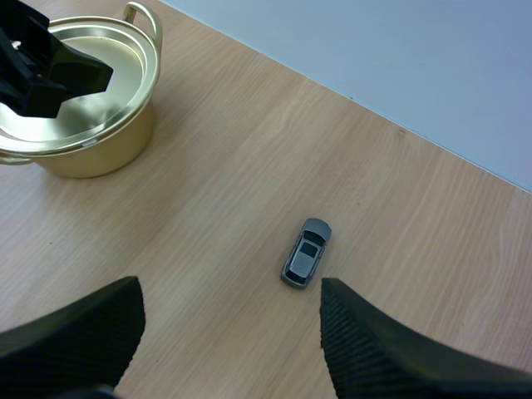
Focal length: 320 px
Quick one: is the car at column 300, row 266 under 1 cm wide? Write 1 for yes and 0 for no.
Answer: 0
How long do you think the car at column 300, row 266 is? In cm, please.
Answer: Approximately 6.7 cm.
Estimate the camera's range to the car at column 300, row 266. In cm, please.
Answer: 27.2 cm from the camera.
